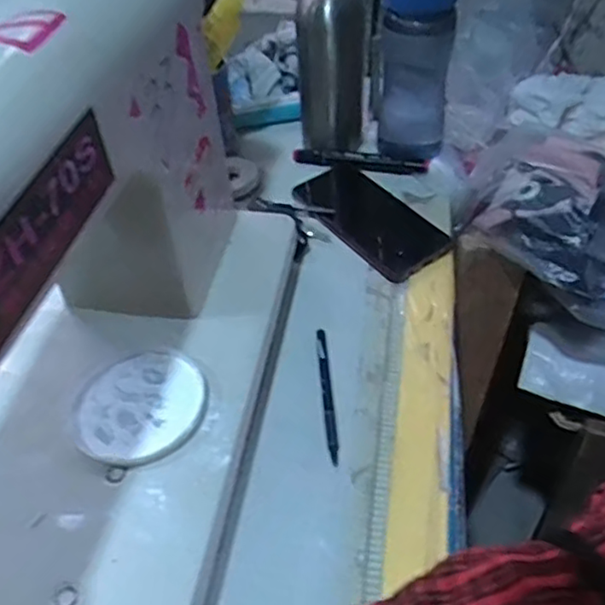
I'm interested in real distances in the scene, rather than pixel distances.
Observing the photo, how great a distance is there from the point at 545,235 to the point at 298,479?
0.343m

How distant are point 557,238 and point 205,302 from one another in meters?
0.343

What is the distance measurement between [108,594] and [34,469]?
0.100 meters

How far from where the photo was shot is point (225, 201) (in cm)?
54.9

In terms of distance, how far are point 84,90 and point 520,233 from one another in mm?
456

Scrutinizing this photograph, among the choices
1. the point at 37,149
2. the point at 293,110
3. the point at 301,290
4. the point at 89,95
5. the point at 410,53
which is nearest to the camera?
the point at 37,149

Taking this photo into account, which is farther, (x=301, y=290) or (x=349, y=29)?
(x=349, y=29)

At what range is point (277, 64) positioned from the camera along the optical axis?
0.808m

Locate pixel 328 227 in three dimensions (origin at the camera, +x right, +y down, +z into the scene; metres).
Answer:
(0.026, -0.075, 0.649)

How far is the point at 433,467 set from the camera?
0.466 meters

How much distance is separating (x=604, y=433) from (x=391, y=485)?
369mm

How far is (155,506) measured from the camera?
1.328 ft

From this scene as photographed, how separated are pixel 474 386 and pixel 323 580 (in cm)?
41.7

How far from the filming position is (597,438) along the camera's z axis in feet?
2.334

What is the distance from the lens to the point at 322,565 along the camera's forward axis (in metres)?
0.433

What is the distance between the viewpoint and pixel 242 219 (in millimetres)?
571

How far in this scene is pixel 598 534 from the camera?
0.302m

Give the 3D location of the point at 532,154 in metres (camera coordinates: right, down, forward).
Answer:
(0.247, -0.159, 0.684)

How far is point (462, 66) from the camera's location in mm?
725

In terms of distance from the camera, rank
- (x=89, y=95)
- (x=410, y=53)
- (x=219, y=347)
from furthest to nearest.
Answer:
(x=410, y=53) → (x=219, y=347) → (x=89, y=95)

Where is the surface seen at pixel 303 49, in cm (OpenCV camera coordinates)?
(0.1, -26.2, 66.7)

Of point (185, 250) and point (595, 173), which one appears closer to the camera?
point (185, 250)

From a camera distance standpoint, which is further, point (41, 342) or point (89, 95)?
point (41, 342)
